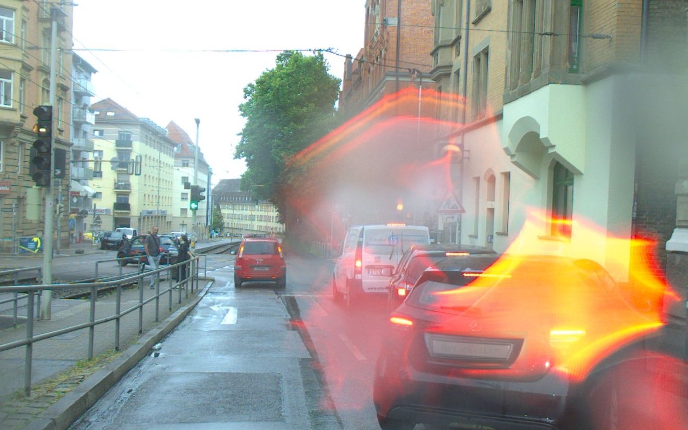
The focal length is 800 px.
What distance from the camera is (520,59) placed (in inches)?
812

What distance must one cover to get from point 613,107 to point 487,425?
490 inches

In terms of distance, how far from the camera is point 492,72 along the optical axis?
26022 millimetres

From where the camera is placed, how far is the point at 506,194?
24.5m

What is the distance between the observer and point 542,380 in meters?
5.45

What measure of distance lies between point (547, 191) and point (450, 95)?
12422mm

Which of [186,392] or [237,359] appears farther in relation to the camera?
[237,359]

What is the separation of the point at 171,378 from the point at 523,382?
4.35 metres

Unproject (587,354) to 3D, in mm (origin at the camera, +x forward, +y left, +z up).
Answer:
(5372, -1619, -883)

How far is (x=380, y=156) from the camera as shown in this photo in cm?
5727

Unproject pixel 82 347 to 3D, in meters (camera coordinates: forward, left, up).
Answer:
(10.55, 3.50, -1.68)

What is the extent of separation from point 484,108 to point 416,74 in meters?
27.8

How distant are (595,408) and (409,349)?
1.32 m

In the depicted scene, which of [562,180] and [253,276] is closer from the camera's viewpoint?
[562,180]

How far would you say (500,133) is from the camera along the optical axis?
81.3ft

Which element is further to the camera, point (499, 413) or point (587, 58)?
point (587, 58)

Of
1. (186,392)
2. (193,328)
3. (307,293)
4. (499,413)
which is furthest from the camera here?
(307,293)

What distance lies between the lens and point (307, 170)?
76556 mm

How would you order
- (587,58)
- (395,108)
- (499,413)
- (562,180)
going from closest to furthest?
1. (499,413)
2. (587,58)
3. (562,180)
4. (395,108)

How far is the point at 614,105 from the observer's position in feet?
54.3

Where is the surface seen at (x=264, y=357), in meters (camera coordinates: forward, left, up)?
(10.27, 1.02, -1.75)

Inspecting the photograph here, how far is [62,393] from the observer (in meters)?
6.72

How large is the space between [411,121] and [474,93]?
87.3 feet
